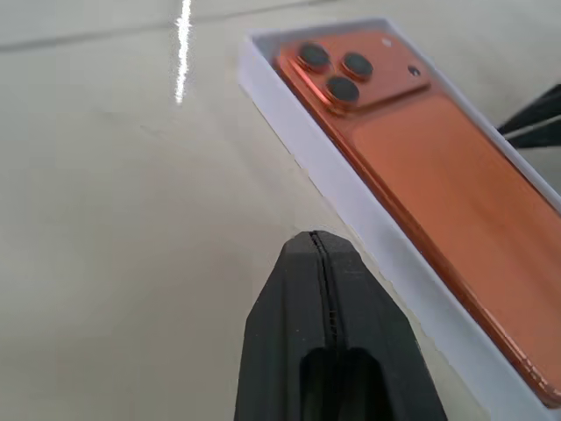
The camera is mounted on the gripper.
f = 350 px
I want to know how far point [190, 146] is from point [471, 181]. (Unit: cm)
Approximately 11.4 cm.
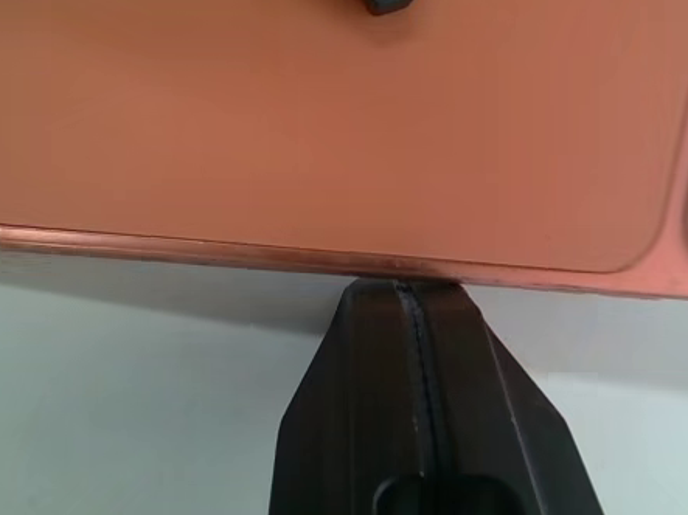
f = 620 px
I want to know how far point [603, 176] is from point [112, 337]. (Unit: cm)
Approximately 7.6 cm.
